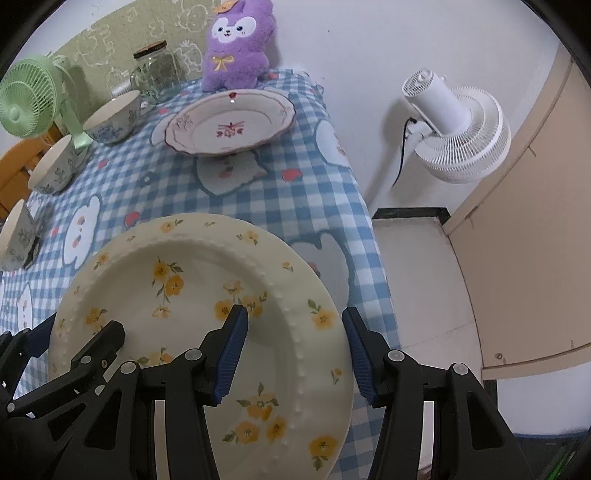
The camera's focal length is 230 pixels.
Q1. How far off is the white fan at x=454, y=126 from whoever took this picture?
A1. It's about 0.350 m away.

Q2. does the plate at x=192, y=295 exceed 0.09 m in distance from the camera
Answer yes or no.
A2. yes

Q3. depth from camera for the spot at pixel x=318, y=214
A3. Its depth is about 0.220 m.

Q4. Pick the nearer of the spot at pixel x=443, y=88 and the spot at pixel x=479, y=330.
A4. It's the spot at pixel x=443, y=88.

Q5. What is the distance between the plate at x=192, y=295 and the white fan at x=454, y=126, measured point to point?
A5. Best guess: 0.566 m.

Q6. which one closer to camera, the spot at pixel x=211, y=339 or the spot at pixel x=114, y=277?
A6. The spot at pixel x=211, y=339 is in front.

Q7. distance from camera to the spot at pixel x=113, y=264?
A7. 0.122 m from the camera.

